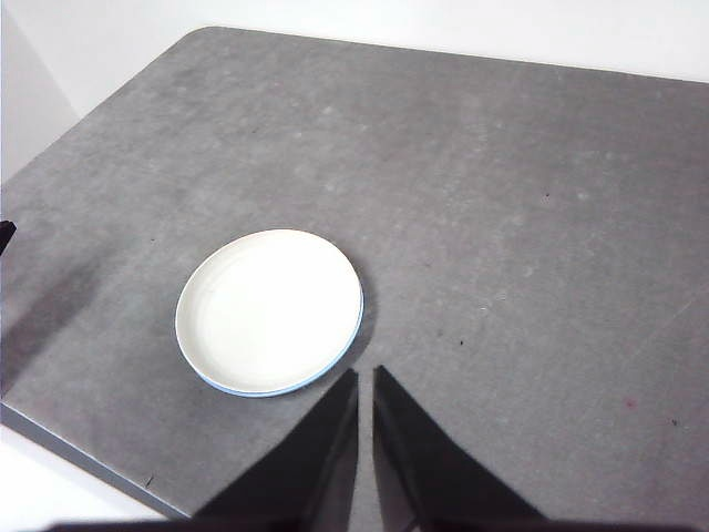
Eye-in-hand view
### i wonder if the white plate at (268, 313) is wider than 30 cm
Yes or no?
No.

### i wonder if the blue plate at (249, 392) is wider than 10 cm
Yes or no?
Yes.

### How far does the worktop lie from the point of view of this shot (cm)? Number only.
59.7

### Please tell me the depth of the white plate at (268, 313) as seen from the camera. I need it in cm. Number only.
55.5

